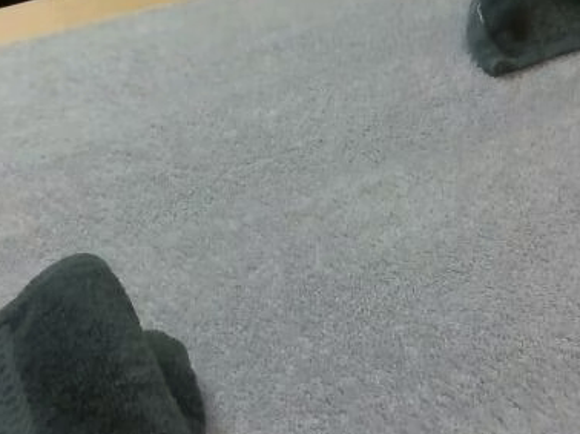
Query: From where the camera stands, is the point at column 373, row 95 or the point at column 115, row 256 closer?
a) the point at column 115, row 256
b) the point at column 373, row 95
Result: a)
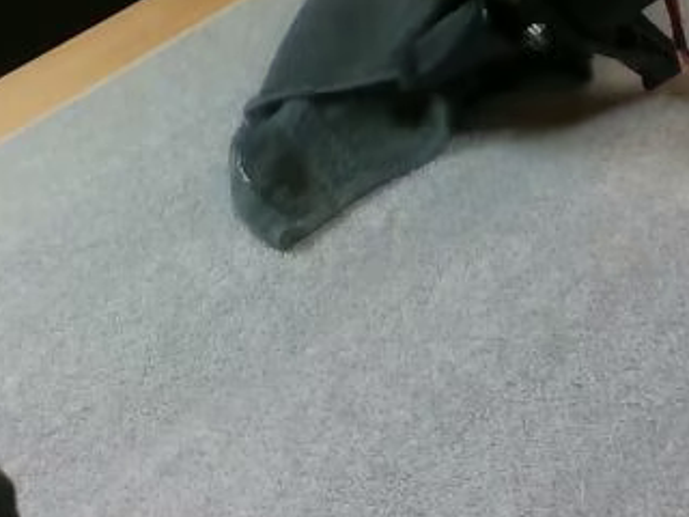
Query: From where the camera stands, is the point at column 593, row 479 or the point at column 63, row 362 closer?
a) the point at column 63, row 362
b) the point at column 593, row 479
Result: b)
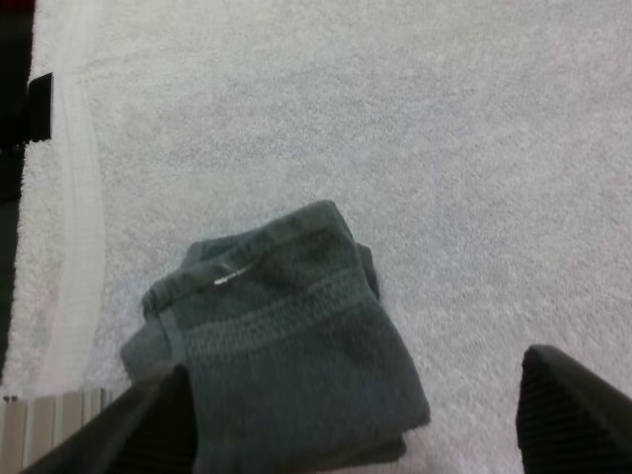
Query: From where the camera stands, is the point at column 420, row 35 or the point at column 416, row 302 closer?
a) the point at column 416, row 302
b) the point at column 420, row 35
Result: a)
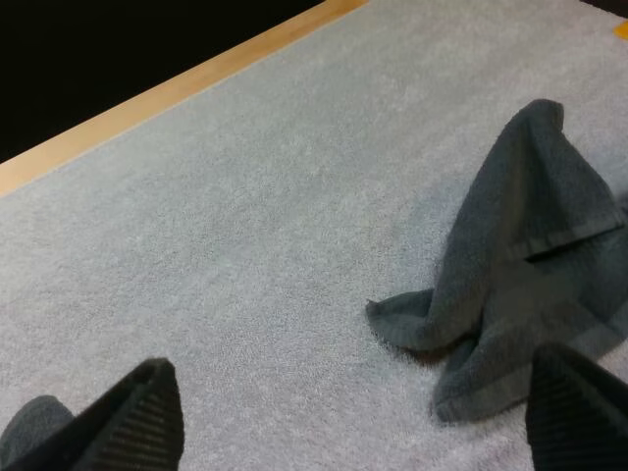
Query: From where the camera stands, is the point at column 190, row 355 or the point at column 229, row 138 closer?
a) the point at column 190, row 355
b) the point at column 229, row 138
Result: a)
